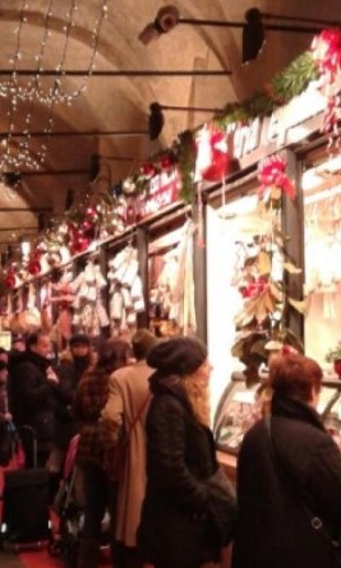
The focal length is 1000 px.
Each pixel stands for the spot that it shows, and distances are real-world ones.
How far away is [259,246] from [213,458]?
1.82 meters

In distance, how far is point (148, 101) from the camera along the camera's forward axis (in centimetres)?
1195

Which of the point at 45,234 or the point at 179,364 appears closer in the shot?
the point at 179,364

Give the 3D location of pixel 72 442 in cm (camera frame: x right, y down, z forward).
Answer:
(-73, 118, 742)

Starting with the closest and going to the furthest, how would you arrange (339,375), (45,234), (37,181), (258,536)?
1. (258,536)
2. (339,375)
3. (45,234)
4. (37,181)

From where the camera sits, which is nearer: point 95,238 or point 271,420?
point 271,420

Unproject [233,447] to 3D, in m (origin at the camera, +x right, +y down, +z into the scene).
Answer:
(0.41, 1.08, 6.57)

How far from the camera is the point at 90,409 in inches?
263

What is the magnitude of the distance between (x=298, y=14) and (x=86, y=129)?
7344 millimetres

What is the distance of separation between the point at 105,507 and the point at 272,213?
236 centimetres

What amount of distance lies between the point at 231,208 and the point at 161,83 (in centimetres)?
447

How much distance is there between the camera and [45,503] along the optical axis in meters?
7.77

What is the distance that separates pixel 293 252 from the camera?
5742 mm

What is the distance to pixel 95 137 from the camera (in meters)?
14.9

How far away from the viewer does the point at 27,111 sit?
1711cm

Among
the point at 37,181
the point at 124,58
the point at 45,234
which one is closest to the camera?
the point at 124,58

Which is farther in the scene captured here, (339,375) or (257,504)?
(339,375)

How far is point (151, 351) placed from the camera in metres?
4.52

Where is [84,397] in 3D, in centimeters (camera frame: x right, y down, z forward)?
(-57, 76, 670)

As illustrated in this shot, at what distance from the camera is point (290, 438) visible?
12.6 feet

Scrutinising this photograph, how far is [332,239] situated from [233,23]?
298 centimetres

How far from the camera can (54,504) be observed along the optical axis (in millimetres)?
7686

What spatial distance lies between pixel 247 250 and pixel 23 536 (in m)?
2.99
